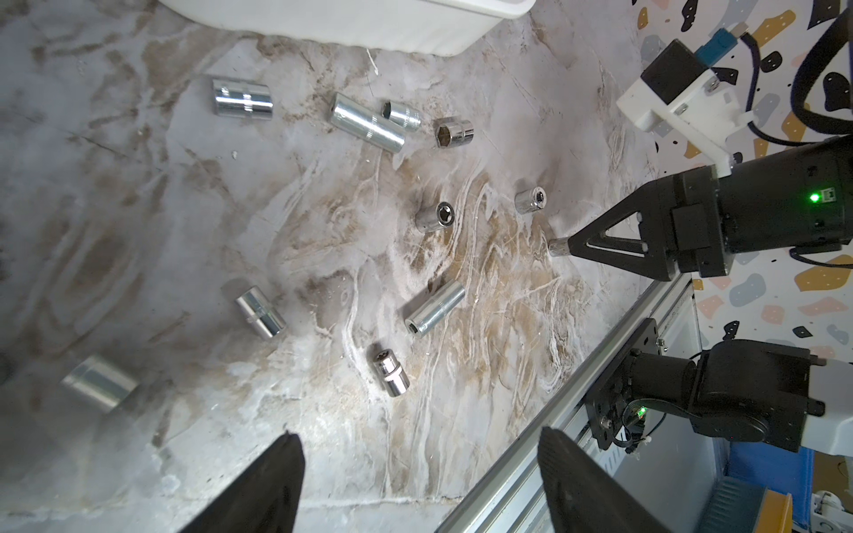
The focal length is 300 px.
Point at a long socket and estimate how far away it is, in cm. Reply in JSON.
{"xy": [422, 320], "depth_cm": 20.2}
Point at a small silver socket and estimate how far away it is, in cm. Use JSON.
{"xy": [386, 363], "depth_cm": 18.9}
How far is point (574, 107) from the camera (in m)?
0.348
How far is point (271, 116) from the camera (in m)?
0.158
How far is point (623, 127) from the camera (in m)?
0.420
